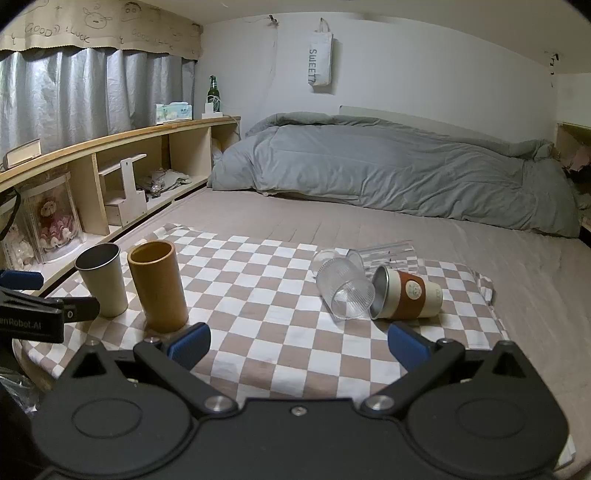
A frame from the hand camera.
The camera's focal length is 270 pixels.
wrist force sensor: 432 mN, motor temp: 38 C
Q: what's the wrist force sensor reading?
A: The wrist force sensor reads 432 mN.
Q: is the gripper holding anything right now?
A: No, there's nothing between the blue-tipped fingers that it appears to be holding.
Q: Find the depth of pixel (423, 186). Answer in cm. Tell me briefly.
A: It's 107.1 cm away.
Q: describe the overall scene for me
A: It's a bedroom with a checkered cloth spread out in front of a bed with a rumpled grey duvet. Two cups stand upright on the left of the cloth, while clear cups and a cup with a brown sleeve lie on their sides nearer the middle. A wooden shelf unit runs along the left under grey curtains, and black robot parts with blue tips fill the foreground.
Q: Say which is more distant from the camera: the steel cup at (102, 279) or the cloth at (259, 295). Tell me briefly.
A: The cloth is deeper.
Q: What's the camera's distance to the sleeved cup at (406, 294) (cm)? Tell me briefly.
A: The camera is 37.7 cm from the sleeved cup at (406, 294).
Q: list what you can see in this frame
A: Several cups, a checkered cloth, a bed with a grey duvet, a wooden shelf with small items, a green bottle, curtains, a hanging white bag and black gripper parts with blue tips.
